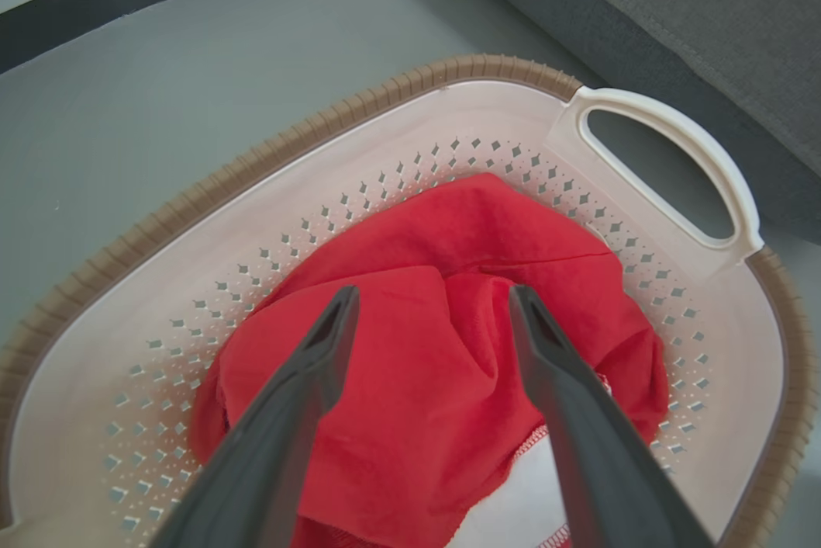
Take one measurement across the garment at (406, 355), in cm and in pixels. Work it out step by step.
Physical size ~ 15.8 cm
Opposite edges: (343, 232), (479, 499)
Size in the image = sqrt((479 - 343)**2 + (499 - 232)**2) = 300 px
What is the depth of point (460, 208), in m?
0.224
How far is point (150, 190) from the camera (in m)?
0.280
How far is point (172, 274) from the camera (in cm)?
14.8
